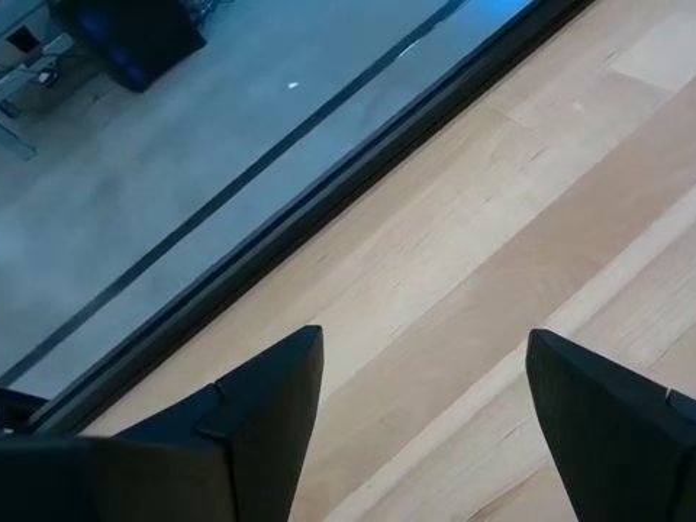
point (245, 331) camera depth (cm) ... 29.9
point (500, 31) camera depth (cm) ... 32.1
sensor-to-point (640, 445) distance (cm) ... 6.4
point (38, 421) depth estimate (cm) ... 31.3
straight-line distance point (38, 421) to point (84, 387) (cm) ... 3.7
